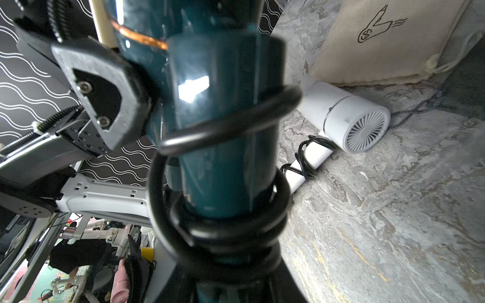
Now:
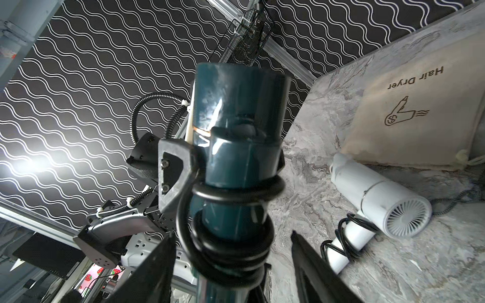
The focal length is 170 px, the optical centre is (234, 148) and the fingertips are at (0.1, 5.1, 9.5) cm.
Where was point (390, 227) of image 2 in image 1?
[349, 142]
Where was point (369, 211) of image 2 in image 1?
[331, 129]
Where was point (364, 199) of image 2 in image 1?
[328, 117]
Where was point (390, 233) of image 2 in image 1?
[348, 148]
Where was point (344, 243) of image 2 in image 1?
[303, 163]
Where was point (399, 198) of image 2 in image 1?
[363, 110]
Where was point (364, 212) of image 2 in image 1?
[325, 132]
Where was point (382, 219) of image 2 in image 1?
[343, 134]
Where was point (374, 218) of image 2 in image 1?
[335, 136]
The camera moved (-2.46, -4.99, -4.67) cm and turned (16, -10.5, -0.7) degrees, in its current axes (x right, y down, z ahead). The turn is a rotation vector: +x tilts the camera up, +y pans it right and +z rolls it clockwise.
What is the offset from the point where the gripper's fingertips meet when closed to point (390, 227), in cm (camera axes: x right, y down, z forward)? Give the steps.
Match in image 1: (349, 142)
Lens distortion: small, but non-square pixels can throw off triangulation
Estimated depth ≈ 23.6 cm
Right of the camera ≈ 21.7 cm
Down from the camera ≈ 10.4 cm
Offset = (right, down, depth) - fingertips = (21.7, 10.4, 23.6) - (0.1, 5.1, 9.5) = (21.6, 5.3, 14.1) cm
Between the fingers? no
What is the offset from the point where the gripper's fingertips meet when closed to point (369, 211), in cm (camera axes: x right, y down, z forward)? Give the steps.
Match in image 1: (331, 129)
Lens distortion: small, but non-square pixels can throw off triangulation
Estimated depth ≈ 25.4 cm
Right of the camera ≈ 20.2 cm
Down from the camera ≈ 8.9 cm
Offset = (right, down, depth) - fingertips = (20.2, 8.9, 25.4) - (0.1, 5.1, 9.5) = (20.1, 3.8, 15.9) cm
Between the fingers? no
